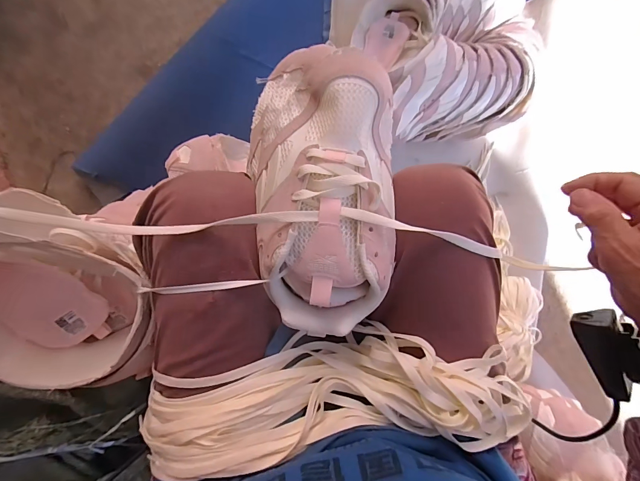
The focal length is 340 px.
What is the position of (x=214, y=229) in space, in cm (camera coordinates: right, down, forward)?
(-8.3, -0.8, 26.5)

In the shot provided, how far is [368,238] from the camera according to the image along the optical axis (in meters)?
0.250

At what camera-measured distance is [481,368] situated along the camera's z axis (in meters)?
0.291

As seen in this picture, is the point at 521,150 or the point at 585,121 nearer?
the point at 521,150

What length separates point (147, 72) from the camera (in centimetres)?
69.5

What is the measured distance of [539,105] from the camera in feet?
3.544

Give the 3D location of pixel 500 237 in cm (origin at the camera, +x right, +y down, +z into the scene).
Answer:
(38.4, -0.7, 71.8)

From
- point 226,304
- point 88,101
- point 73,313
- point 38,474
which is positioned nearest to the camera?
point 226,304

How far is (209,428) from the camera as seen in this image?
0.886 feet

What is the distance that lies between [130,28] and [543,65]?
1151mm

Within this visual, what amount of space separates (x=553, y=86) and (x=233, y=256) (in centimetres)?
123.2

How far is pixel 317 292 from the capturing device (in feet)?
0.838

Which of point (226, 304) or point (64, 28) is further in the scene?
point (64, 28)

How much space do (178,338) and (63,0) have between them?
810mm

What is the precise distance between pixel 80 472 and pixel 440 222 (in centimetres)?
67.8

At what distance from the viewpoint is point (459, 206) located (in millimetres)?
272

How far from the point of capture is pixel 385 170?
0.276 metres

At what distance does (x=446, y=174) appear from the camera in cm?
28.2

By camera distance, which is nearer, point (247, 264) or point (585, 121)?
point (247, 264)

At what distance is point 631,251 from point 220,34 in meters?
0.716

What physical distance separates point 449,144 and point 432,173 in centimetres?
53.2

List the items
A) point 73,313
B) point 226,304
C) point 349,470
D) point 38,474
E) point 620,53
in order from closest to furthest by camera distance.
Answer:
point 349,470 → point 226,304 → point 73,313 → point 38,474 → point 620,53

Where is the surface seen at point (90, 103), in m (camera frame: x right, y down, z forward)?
(-0.459, -0.275, 0.677)
